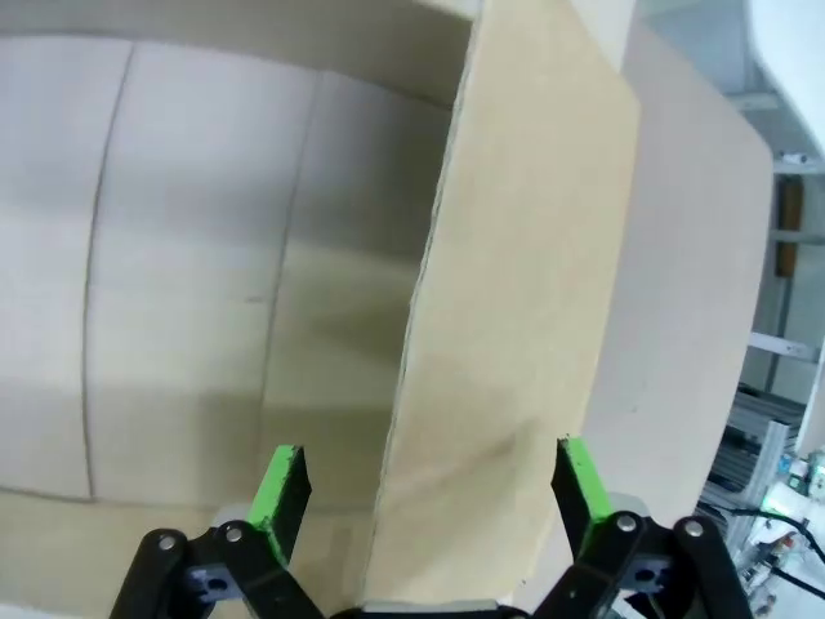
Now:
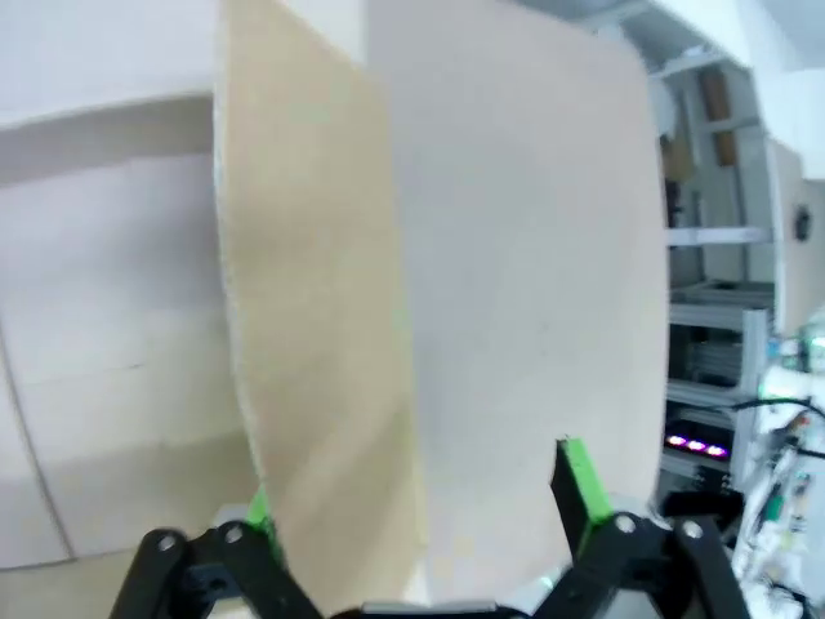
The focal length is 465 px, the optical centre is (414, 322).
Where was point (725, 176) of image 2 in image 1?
[777, 285]
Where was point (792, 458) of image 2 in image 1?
[764, 575]
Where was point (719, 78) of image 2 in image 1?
[800, 189]
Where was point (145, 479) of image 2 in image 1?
[215, 433]
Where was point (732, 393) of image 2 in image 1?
[735, 498]
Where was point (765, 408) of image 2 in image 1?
[761, 520]
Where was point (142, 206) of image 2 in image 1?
[321, 125]
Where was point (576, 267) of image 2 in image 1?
[684, 337]
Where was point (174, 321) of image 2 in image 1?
[316, 266]
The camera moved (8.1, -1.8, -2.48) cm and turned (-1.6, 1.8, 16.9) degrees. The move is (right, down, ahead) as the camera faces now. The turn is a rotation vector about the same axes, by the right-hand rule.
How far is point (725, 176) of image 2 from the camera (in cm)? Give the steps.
Same point in image 1: (777, 285)
Lens distortion: too large to triangulate
Depth by eye ≈ 232.1 cm
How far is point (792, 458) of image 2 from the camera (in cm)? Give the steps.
Same point in image 1: (764, 575)
Lens distortion: too large to triangulate
Depth by eye ≈ 129.6 cm
